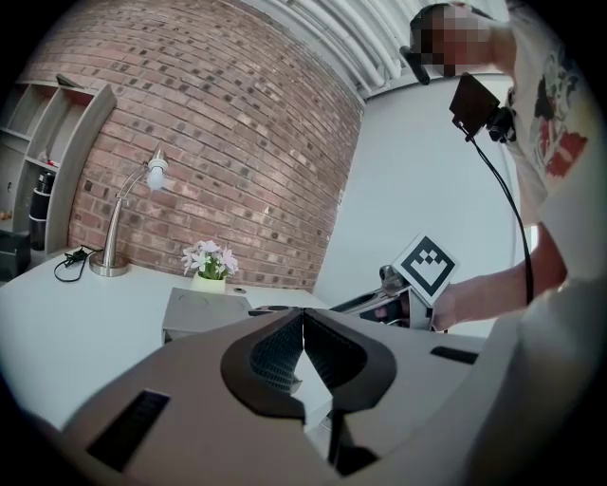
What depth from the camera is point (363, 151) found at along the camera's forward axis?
1.020 m

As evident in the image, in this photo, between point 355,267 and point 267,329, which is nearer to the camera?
point 267,329

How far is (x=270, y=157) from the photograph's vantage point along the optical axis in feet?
2.161

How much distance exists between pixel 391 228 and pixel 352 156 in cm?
70.3

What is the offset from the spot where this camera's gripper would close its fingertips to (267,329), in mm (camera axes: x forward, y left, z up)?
(-41, 26, 4)

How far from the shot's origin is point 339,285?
91.2 cm

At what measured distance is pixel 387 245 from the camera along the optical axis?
0.772 m

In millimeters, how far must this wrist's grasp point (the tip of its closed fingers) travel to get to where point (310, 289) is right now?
947

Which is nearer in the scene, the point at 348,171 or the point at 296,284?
the point at 296,284

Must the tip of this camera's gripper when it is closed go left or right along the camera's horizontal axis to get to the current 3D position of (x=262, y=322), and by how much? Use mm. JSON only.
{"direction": "left", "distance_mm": 32}

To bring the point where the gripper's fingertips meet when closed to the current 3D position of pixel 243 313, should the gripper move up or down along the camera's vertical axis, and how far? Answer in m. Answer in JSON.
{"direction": "down", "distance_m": 0.158}

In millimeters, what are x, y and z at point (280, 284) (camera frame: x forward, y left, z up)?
(832, 130, -268)

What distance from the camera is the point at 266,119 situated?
0.595 m

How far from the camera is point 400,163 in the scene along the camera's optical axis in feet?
2.624

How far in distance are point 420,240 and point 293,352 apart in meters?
0.175

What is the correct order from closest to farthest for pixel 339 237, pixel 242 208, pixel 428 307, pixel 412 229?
pixel 428 307 → pixel 242 208 → pixel 412 229 → pixel 339 237

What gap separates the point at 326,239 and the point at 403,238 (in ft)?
1.652

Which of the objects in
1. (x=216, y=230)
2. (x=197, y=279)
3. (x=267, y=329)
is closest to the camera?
(x=267, y=329)

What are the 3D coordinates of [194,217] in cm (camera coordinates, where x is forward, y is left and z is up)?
(50.5, 43.9, 9.0)

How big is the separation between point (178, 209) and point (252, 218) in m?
0.326

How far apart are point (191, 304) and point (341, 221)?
0.968m

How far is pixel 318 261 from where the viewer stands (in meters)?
1.007

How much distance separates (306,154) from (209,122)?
0.547m

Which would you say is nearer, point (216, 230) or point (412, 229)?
point (216, 230)

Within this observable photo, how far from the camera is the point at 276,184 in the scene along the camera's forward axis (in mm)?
710

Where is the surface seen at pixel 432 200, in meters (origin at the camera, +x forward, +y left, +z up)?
(0.631, -0.736, 0.221)

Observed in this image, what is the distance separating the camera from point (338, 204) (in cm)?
103.7
